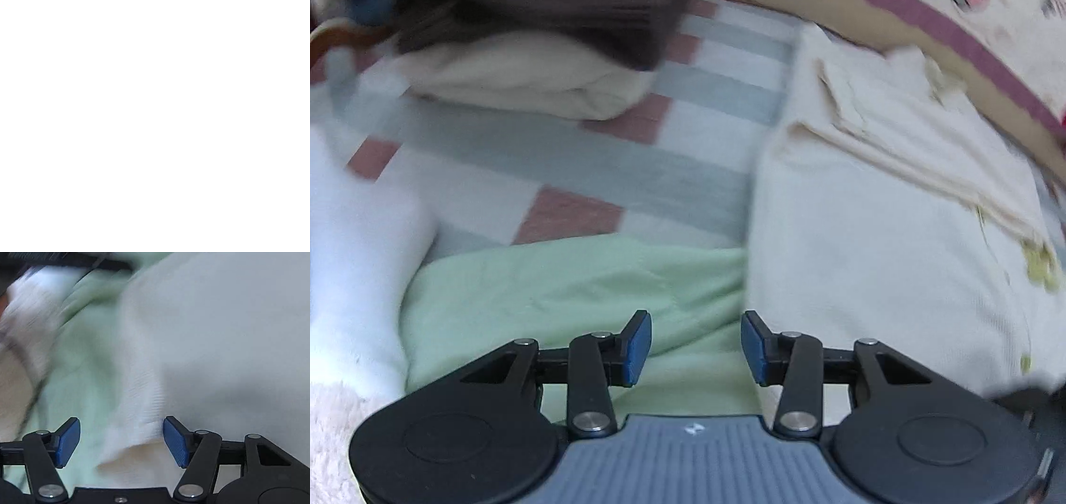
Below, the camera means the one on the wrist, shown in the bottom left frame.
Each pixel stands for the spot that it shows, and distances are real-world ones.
Question: Please compute the straight-line distance between pixel <274, 284> and pixel <255, 311>.
Answer: The vector from pixel <274, 284> to pixel <255, 311> has a length of 2.9 cm.

Question: Estimate the true distance between pixel <51, 446> and pixel <223, 315>.
Answer: The vector from pixel <51, 446> to pixel <223, 315> has a length of 14.5 cm.

Question: Which object has the greater depth, pixel <223, 315> or pixel <51, 446>?
Answer: Between pixel <223, 315> and pixel <51, 446>, the one lying at greater depth is pixel <223, 315>.

Question: what depth is pixel <168, 437> at
Answer: The depth of pixel <168, 437> is 11.8 cm.

Question: Which is closer to where the photo was taken from, pixel <284, 457> or pixel <29, 331>?
Answer: Checking pixel <284, 457> against pixel <29, 331>, the one with less depth is pixel <284, 457>.

Question: Report the point-to-point distance between pixel <168, 437> and pixel <29, 331>.
Answer: Taking depth into account, pixel <168, 437> and pixel <29, 331> are 25.0 cm apart.

Question: What's the depth to pixel <274, 284>?
Answer: In camera coordinates, pixel <274, 284> has a depth of 15.2 cm.

